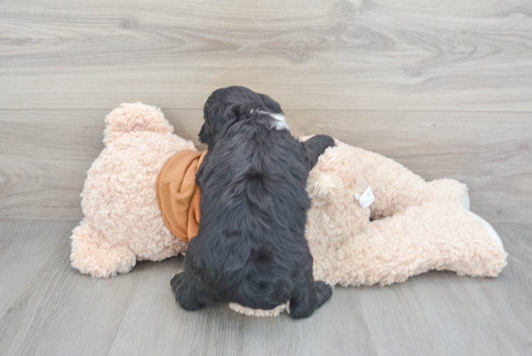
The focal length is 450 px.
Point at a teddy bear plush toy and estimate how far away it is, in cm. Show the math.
Pixel: (337, 226)
Edges: (83, 191), (497, 236)
Size in pixels = √((497 - 83)² + (236 - 191)²) = 416 px
Real size ≈ 53.0 cm
Distance from the camera = focal length · real size / size in pixels = 450 · 53.0 / 416 = 57.3 cm
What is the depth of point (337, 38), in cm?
61.3
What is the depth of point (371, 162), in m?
0.63
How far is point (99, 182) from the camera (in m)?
0.59
